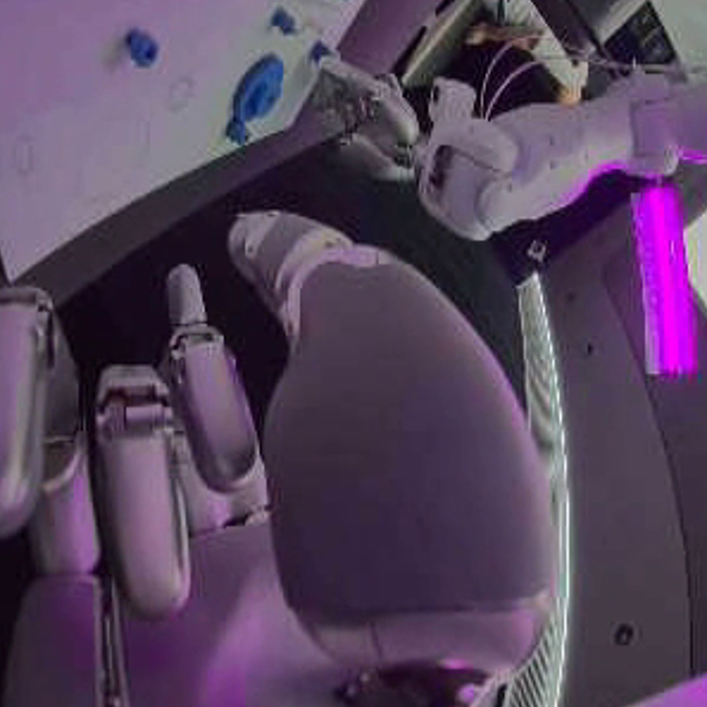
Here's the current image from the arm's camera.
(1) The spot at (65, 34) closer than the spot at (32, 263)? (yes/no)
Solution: yes
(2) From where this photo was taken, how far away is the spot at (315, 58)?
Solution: 0.293 metres
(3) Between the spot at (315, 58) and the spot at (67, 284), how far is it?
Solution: 0.314 metres
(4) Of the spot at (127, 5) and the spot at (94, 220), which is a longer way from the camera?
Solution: the spot at (94, 220)
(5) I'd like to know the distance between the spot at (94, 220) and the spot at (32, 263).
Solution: 0.055 metres
